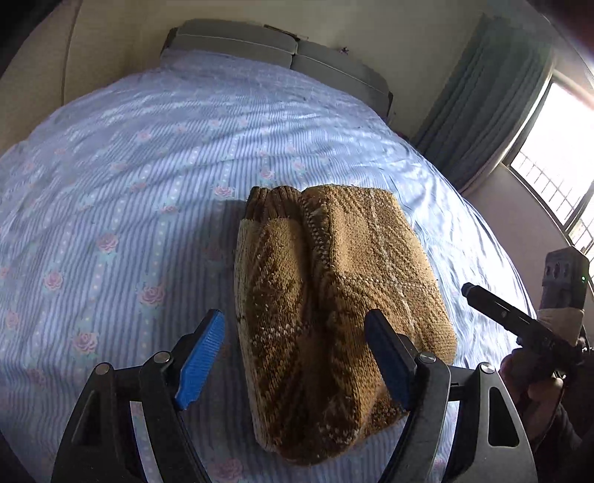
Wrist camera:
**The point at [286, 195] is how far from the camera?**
Around 7.8 in.

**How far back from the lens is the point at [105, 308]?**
5.0 in.

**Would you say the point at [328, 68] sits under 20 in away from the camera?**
No

